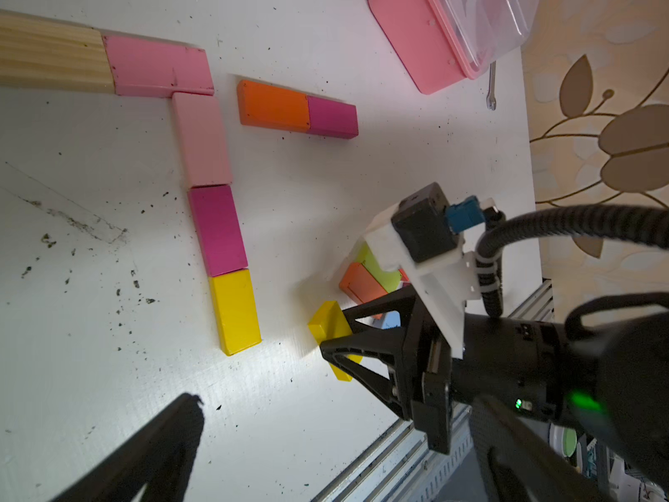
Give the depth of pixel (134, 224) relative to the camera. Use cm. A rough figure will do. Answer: 19 cm
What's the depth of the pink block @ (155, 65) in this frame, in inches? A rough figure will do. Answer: 7 in
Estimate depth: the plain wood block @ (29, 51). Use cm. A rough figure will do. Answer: 15 cm
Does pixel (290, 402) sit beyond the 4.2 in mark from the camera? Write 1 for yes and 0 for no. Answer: 1
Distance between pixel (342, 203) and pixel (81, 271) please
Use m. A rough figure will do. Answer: 0.21 m
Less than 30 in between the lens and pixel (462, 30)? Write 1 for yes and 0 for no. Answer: 1
